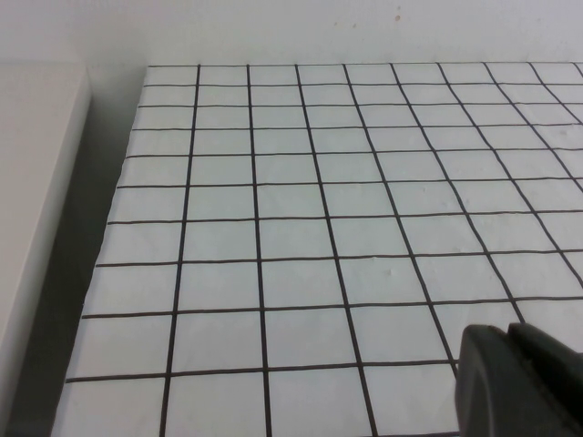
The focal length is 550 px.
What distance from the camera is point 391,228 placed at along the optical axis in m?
0.35

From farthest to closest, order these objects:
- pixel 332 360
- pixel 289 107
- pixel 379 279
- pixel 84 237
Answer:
1. pixel 84 237
2. pixel 289 107
3. pixel 379 279
4. pixel 332 360

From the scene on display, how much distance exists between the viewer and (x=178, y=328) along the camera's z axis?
28.6 centimetres

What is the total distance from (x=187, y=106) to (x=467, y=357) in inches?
14.86

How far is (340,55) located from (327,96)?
0.213ft

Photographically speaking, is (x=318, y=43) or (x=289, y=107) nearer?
(x=289, y=107)

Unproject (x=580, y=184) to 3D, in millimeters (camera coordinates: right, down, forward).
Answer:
(209, -30, 397)

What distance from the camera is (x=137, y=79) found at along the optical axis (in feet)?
1.65

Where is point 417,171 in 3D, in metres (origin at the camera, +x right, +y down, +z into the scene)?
(0.093, -0.039, 0.397)

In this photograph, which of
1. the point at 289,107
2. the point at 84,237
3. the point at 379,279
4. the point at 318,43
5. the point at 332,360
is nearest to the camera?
the point at 332,360

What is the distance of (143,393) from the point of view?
10.14 inches

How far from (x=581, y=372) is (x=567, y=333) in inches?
9.24

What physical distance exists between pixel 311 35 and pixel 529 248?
0.889 ft

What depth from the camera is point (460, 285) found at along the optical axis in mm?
318

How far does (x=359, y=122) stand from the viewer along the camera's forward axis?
17.43 inches

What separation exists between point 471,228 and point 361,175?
3.30 inches

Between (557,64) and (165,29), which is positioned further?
(557,64)

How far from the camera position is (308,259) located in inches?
12.88

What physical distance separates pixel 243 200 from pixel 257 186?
0.71 inches

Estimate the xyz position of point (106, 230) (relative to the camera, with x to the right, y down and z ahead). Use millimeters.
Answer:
(-110, 3, 336)

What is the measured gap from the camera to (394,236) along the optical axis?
346 millimetres

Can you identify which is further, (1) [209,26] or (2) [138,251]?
(1) [209,26]

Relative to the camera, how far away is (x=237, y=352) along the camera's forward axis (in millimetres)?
276
